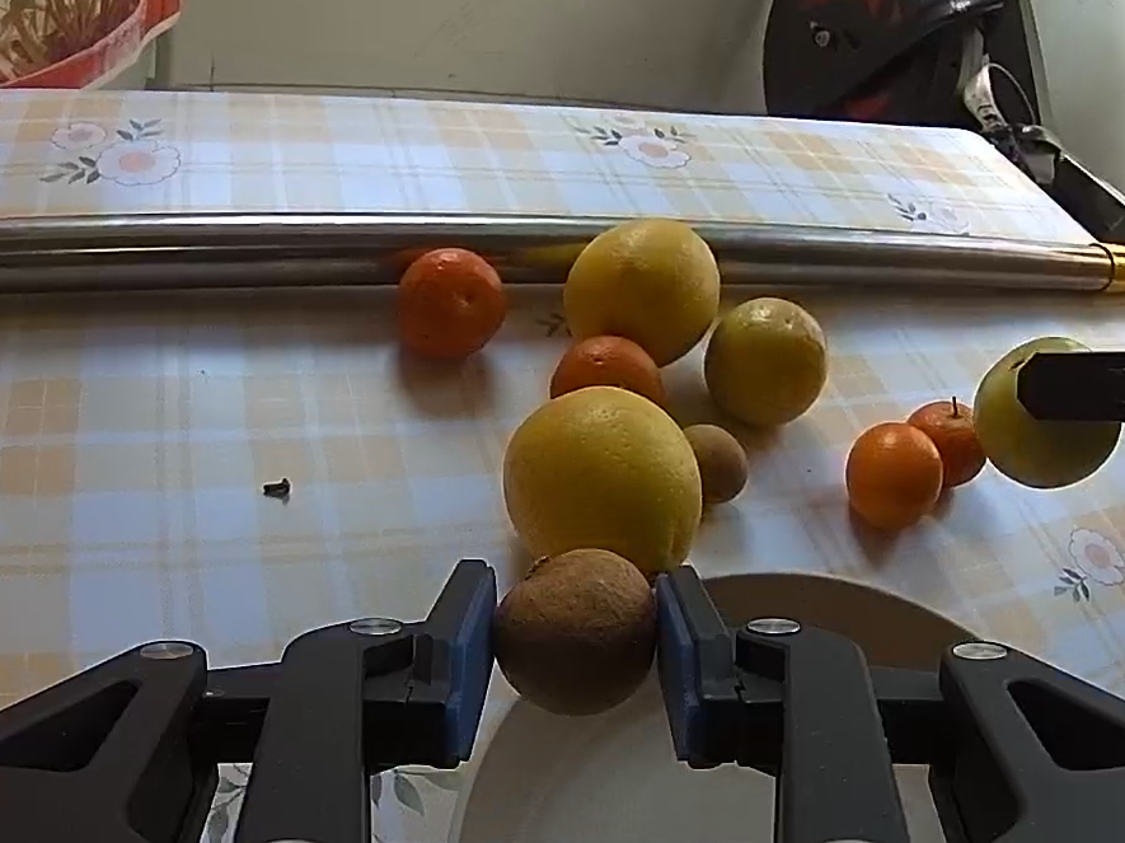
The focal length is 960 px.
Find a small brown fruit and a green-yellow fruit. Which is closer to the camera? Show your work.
Small brown fruit: at (725, 467), depth ~ 31.0 cm
Green-yellow fruit: at (598, 473), depth ~ 25.4 cm
Compare the depths: 25.4 < 31.0
Answer: green-yellow fruit
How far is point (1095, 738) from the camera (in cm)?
7.6
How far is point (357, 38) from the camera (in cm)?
140.7
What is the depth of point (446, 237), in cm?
35.4
